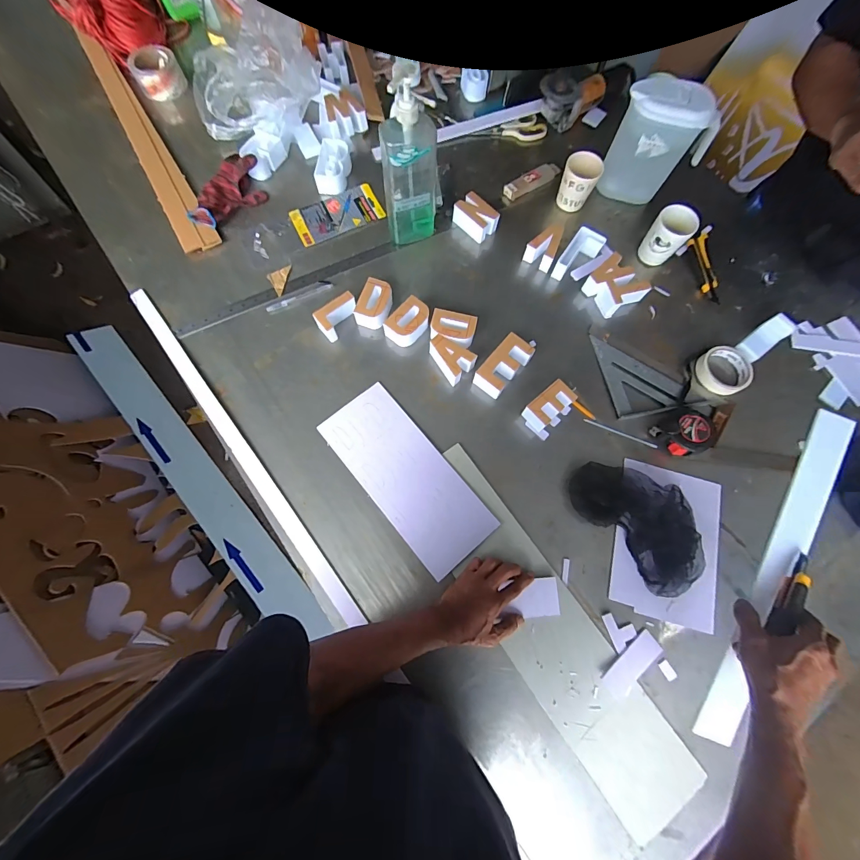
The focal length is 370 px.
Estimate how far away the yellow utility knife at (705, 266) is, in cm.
75.8
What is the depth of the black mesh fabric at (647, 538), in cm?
61.2
